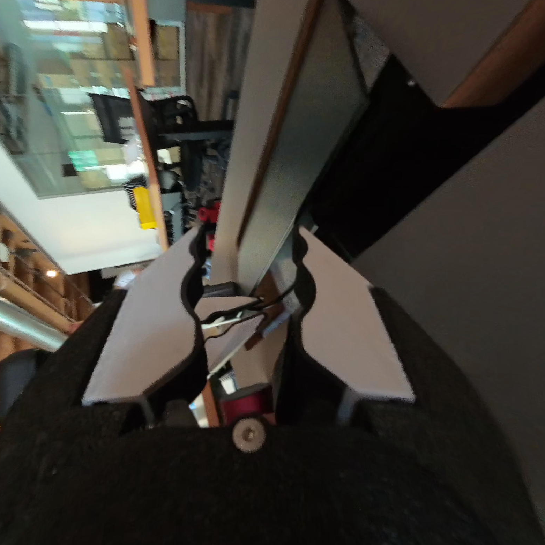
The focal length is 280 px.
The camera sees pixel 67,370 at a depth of 7 centimetres.
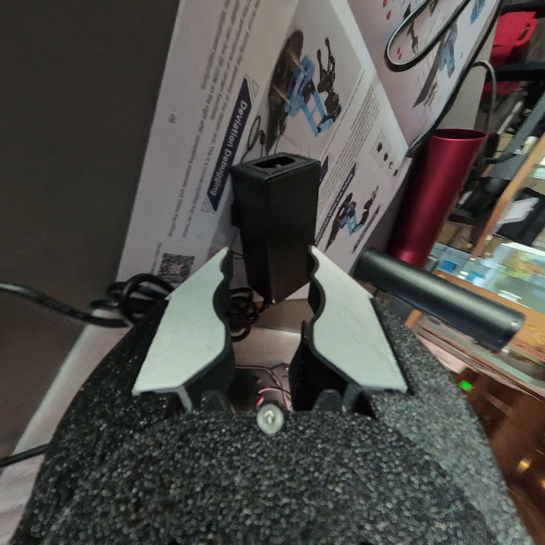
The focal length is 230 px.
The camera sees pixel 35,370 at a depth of 12 centimetres.
